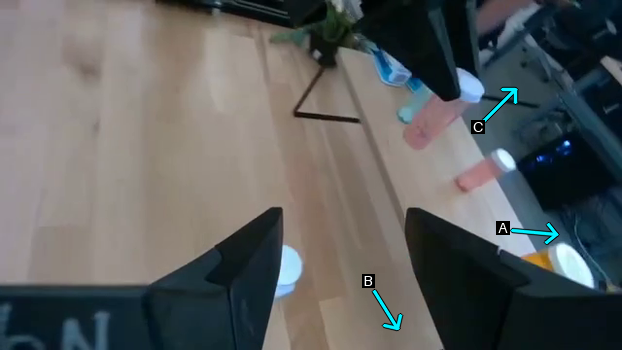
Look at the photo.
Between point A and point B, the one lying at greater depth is point A.
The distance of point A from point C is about one hundred ninety-one centimetres.
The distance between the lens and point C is three hundred sixty centimetres.
